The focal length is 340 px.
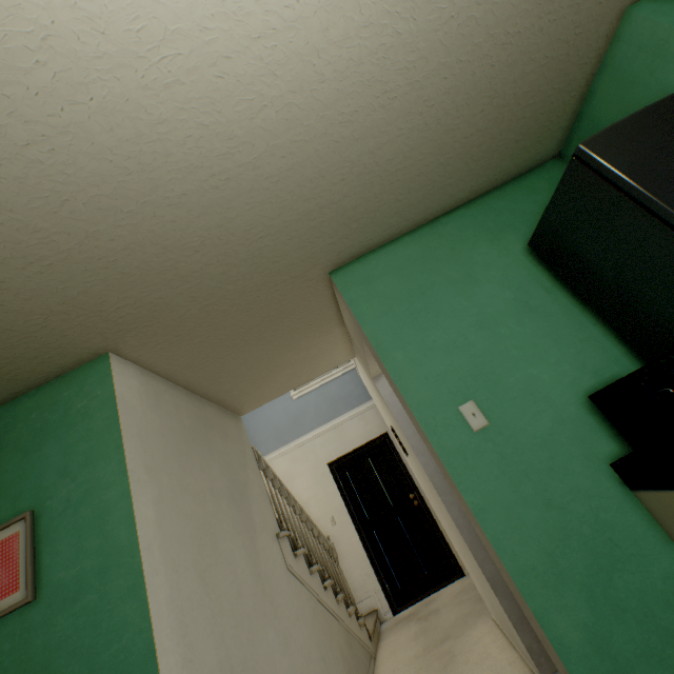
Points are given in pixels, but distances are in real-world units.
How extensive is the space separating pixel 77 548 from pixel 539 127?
304cm

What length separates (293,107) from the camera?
1225 mm

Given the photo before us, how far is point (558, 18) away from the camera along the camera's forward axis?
4.59 ft

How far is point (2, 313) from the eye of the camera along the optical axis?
1365mm

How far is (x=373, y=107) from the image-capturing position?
1358 millimetres

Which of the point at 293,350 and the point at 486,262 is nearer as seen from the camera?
the point at 486,262

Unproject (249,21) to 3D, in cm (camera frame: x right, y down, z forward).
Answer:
(-26, -92, 98)

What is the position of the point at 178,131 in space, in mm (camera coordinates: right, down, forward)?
(-529, -687, 1124)

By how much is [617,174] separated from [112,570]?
8.08 ft

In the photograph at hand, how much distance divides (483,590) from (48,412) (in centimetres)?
319

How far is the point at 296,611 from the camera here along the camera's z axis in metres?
2.38

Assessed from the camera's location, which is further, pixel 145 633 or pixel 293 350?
pixel 293 350

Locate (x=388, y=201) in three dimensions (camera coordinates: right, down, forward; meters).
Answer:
(0.28, -0.73, 1.82)

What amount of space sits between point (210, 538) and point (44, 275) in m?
1.50

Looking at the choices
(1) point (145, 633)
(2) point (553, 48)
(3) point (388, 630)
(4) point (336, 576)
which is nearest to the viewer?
(1) point (145, 633)

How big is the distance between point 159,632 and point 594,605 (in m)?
1.61

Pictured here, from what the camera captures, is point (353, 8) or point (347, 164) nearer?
point (353, 8)

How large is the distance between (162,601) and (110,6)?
194 centimetres

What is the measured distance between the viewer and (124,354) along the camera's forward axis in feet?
6.14

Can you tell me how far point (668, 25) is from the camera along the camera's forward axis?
4.62 feet

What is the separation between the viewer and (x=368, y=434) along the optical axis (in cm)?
561

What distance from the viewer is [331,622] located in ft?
9.45

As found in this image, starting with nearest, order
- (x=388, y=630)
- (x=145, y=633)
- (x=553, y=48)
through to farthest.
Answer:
(x=145, y=633)
(x=553, y=48)
(x=388, y=630)
